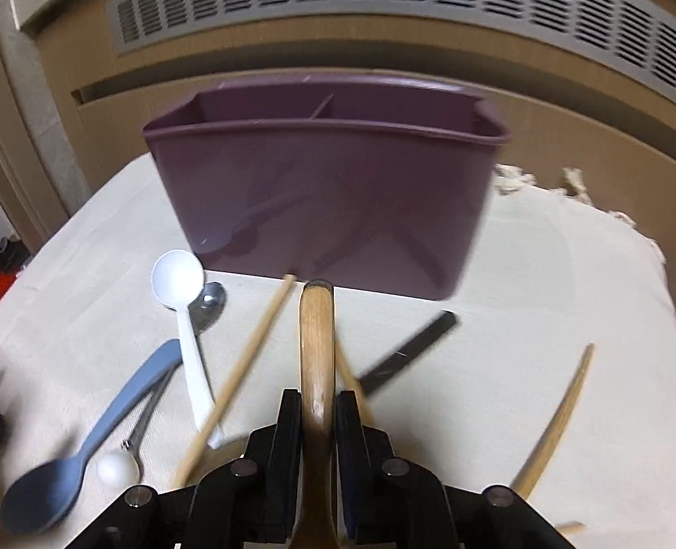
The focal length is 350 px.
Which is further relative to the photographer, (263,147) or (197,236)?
(197,236)

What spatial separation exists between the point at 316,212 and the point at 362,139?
4.9 centimetres

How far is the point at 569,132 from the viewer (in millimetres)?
234

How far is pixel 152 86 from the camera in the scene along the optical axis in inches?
13.18

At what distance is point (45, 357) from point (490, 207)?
1.195 ft

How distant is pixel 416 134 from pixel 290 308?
12.1 cm

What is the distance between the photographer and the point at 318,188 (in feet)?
0.541

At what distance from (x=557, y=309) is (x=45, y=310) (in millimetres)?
383

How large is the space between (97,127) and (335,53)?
1.251 ft

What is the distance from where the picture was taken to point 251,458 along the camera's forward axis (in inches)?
3.11

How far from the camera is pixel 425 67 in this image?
0.834 feet

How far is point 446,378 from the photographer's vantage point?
16.8cm

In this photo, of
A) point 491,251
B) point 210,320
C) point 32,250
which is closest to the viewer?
point 210,320

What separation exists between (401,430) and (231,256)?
5.70 inches

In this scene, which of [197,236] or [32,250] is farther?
[32,250]

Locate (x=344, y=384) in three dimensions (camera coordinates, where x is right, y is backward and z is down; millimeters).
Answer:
(4, -166, 54)

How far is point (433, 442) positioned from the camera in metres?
0.144

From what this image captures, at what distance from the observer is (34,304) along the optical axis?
0.700ft

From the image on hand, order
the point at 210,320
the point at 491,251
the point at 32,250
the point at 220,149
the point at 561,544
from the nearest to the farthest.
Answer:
1. the point at 561,544
2. the point at 220,149
3. the point at 210,320
4. the point at 491,251
5. the point at 32,250

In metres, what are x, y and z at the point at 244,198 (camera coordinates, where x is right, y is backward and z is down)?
(-0.049, -0.178, -0.041)

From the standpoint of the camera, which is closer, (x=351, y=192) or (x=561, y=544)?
(x=561, y=544)

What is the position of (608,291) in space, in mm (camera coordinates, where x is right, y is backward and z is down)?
(206, -204, 7)

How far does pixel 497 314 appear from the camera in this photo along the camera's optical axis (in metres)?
0.195
